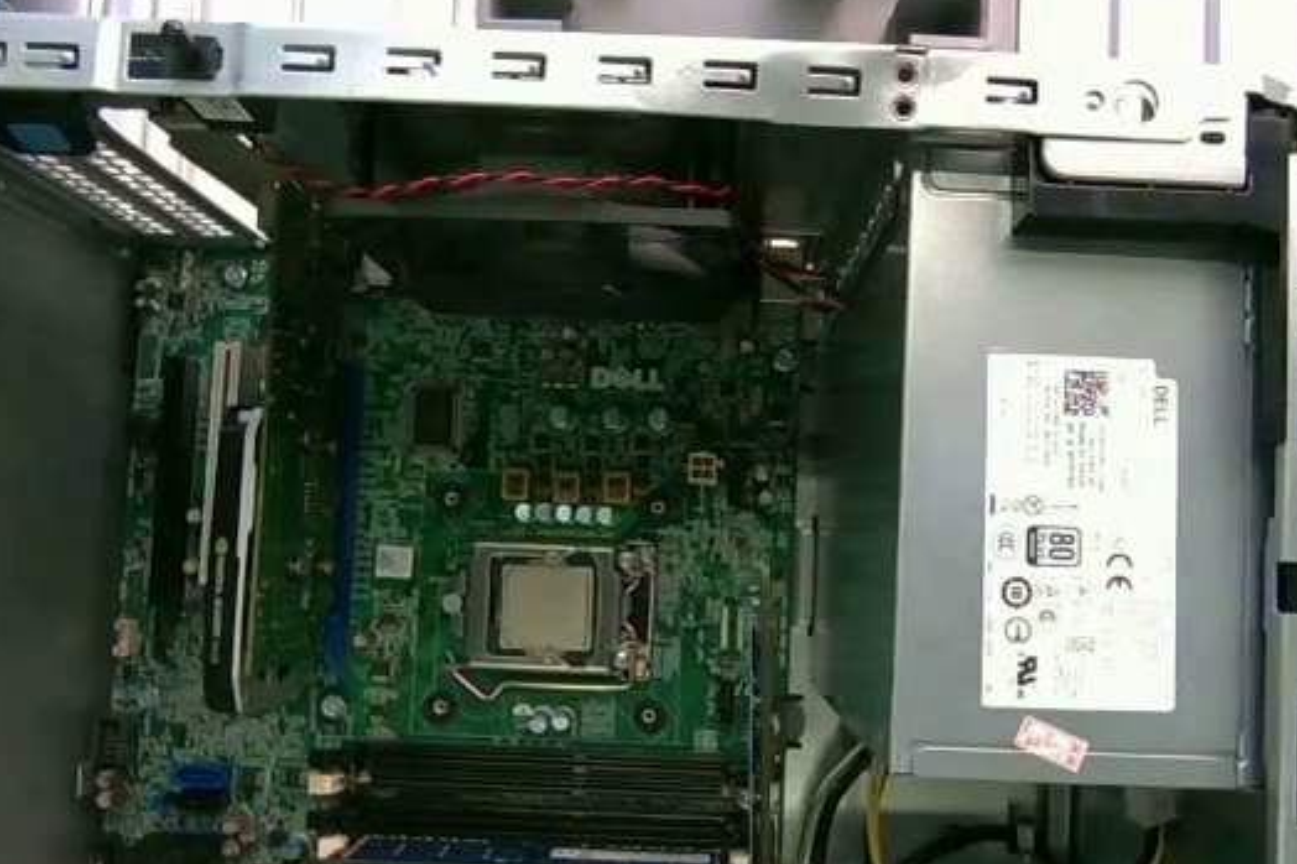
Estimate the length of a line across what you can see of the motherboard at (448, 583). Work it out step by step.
Physical size ≈ 24.1 cm
Edge pixels: (124, 547), (786, 622)
Size in pixels = √((786 − 124)² + (622 − 547)²) = 666 px
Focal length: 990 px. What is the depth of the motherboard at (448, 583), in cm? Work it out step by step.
Depth = focal length × physical size ÷ size in pixels = 990 × 24.1 ÷ 666 = 35.8 cm
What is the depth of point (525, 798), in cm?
34.7
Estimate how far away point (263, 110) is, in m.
0.212
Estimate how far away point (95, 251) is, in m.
0.338
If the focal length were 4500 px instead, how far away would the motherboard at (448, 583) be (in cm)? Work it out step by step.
Depth = focal length × physical size ÷ size in pixels = 4500 × 24.1 ÷ 666 = 162.8 cm
